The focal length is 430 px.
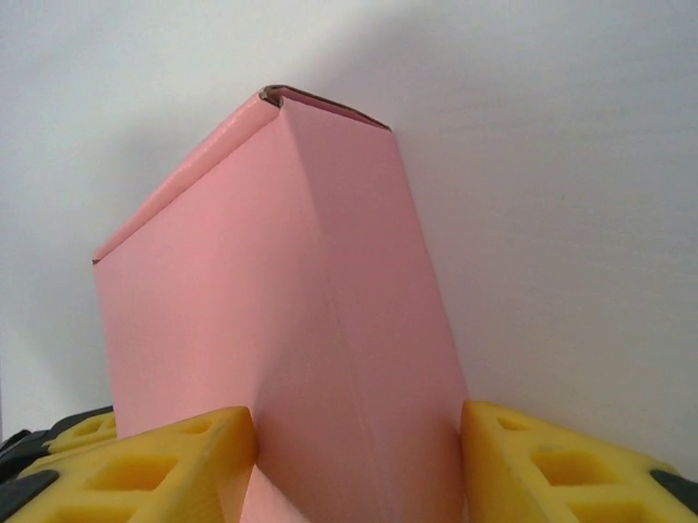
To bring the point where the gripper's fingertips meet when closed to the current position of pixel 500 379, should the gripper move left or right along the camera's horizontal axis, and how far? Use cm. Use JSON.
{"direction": "right", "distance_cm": 3.2}

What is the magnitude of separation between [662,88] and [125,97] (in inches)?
9.90

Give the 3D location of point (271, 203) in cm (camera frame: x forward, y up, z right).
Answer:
(8.2, 1.1, -1.5)

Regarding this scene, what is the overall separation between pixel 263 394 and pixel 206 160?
0.170ft

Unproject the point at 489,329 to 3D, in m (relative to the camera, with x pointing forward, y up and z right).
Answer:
(0.096, -0.016, 0.031)

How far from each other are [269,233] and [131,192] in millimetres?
188

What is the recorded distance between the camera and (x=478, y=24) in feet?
0.32

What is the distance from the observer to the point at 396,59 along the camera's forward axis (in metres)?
0.11

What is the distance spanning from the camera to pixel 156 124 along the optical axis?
0.692 ft

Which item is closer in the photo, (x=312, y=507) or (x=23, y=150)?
(x=312, y=507)

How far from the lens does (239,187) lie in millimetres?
88

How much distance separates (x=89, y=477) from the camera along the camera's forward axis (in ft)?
0.20

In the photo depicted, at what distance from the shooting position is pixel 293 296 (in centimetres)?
8.0

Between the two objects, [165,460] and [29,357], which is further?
[29,357]

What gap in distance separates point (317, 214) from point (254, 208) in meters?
0.02

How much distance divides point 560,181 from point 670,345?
36 millimetres

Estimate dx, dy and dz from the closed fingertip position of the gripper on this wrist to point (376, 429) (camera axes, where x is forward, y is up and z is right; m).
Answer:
(-0.022, 0.007, 0.003)

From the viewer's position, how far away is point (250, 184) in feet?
0.28

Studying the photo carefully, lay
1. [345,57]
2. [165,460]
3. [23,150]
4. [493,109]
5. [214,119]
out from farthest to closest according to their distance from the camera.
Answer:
[23,150]
[214,119]
[345,57]
[493,109]
[165,460]

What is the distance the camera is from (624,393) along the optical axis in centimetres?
7.9

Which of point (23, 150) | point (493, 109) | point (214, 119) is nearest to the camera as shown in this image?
point (493, 109)

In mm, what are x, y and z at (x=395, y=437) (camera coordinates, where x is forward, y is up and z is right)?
(74, -31, 8)

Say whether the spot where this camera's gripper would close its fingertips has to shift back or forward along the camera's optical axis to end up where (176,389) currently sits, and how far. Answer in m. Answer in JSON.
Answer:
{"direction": "forward", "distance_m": 0.021}

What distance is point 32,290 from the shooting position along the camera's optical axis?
412mm

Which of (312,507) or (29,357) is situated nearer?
(312,507)

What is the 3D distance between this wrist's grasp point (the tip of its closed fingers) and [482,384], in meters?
0.03

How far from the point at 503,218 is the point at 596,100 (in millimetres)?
28
